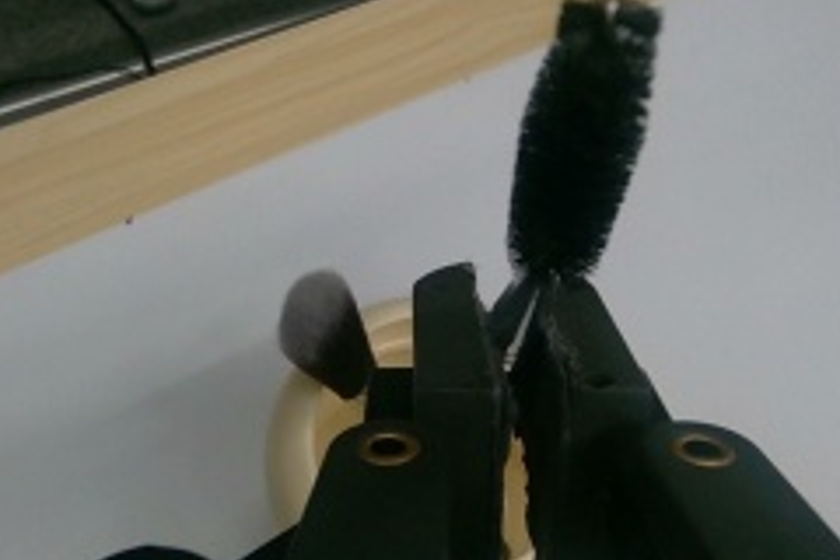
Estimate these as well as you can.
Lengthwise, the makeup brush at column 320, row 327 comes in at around 0.036 m.
